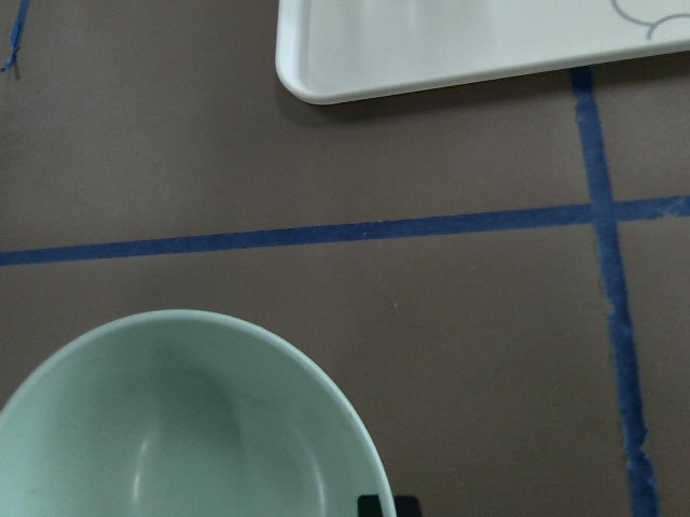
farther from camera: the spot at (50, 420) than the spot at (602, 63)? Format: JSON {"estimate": false}
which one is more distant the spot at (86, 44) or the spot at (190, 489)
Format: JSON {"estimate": "spot at (86, 44)"}
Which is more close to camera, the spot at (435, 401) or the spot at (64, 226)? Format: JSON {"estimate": "spot at (435, 401)"}
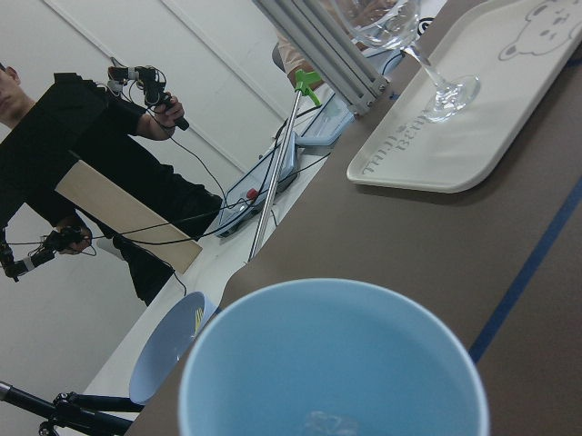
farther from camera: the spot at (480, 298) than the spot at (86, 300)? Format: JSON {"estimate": false}
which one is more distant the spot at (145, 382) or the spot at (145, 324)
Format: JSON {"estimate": "spot at (145, 324)"}
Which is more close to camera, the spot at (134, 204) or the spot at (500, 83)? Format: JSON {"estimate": "spot at (500, 83)"}
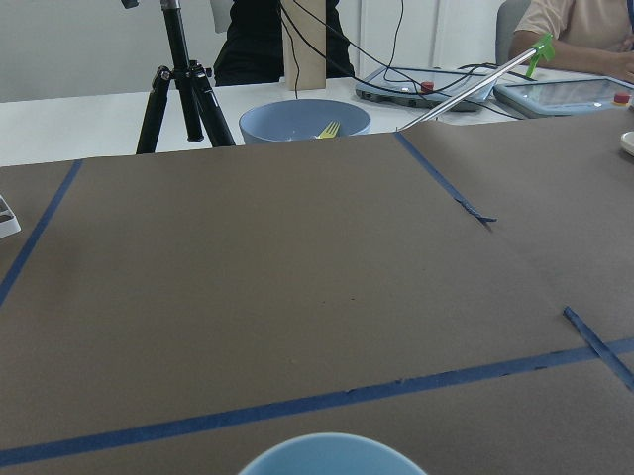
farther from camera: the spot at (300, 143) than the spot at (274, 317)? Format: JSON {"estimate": true}
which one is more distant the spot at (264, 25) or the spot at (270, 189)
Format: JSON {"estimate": "spot at (264, 25)"}
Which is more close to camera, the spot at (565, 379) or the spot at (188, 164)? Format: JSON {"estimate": "spot at (565, 379)"}
